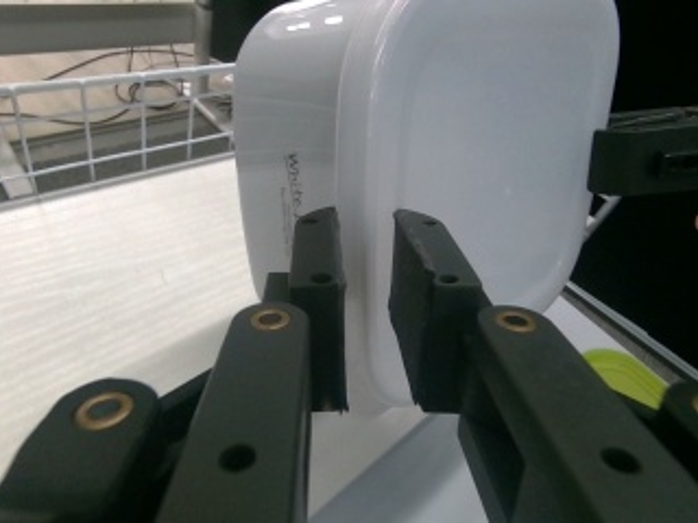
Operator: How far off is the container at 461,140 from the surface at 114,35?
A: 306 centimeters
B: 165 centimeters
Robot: B
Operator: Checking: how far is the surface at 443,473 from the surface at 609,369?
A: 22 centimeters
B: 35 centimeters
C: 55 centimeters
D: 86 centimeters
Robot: A
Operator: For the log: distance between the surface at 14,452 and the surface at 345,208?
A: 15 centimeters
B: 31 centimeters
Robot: B
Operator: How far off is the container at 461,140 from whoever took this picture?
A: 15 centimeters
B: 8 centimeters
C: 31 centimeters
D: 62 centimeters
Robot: A
